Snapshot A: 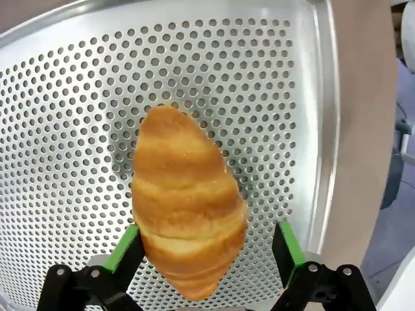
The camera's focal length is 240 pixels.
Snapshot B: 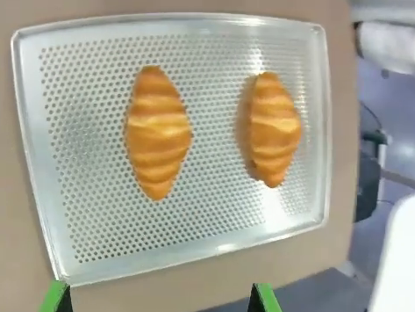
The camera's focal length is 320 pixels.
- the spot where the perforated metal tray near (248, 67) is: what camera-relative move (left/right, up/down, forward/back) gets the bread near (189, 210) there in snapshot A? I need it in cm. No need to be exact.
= right 3, up 8 and forward 2
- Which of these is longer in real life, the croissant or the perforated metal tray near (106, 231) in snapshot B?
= perforated metal tray
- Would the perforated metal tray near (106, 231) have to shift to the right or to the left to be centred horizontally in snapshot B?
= right
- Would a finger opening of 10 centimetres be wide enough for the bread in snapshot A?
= Yes
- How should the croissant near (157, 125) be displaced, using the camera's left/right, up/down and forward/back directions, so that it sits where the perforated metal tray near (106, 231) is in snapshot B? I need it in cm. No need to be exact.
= left 6, down 11 and forward 7
